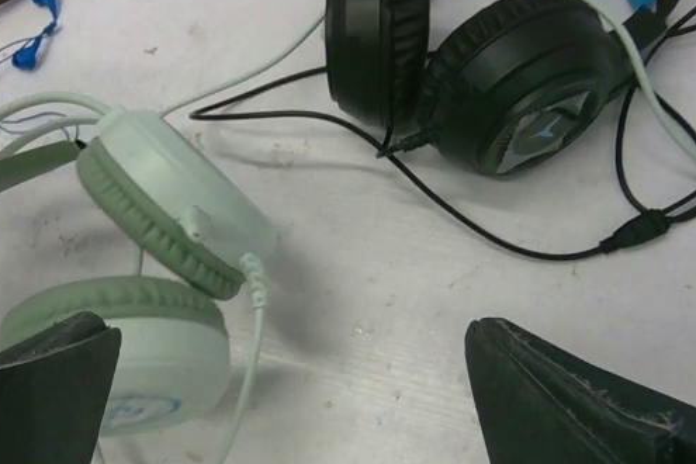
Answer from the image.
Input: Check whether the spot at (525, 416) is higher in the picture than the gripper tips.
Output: No
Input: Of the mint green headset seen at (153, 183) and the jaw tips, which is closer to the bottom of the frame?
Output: The jaw tips
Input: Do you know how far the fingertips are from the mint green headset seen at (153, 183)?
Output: Roughly 15.8 centimeters
